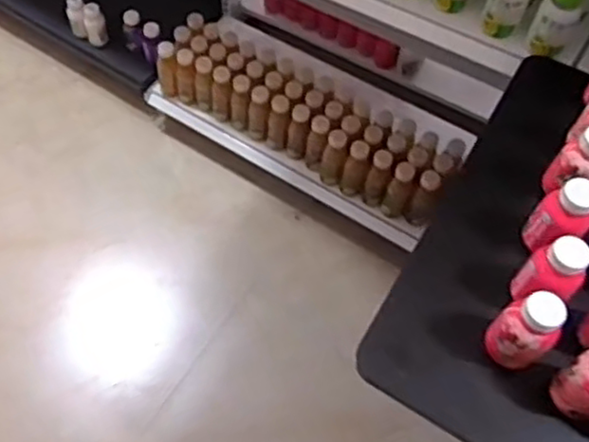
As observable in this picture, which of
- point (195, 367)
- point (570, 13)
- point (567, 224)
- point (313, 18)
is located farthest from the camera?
point (313, 18)

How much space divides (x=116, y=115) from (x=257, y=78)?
491mm

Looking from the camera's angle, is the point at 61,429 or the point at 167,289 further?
the point at 167,289

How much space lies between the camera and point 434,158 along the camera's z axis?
5.287ft

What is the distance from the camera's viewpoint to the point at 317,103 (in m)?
1.646

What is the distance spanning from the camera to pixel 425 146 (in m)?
1.649

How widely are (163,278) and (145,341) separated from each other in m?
0.172

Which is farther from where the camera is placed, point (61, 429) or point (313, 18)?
point (313, 18)

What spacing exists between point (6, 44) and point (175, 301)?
0.995m

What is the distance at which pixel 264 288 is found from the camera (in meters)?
1.777

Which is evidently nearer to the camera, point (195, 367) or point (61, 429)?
point (61, 429)

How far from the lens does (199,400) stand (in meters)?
1.686

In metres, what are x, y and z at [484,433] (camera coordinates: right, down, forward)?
(0.216, 0.245, 0.846)

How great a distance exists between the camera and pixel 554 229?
2.873 ft

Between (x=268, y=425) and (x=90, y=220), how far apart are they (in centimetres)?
70.0

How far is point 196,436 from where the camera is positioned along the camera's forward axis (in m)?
1.656

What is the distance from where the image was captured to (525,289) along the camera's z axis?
0.879 metres

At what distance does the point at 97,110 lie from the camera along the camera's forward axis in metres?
1.913

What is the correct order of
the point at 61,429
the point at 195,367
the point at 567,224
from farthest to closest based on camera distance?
the point at 195,367 > the point at 61,429 > the point at 567,224

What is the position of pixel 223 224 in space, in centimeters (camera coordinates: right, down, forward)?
(-19.3, 0.8, 182.8)

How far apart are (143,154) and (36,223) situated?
35.1 cm

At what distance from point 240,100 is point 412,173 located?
1.501ft

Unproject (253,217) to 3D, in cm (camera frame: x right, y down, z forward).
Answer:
(-11.1, -1.0, 182.3)
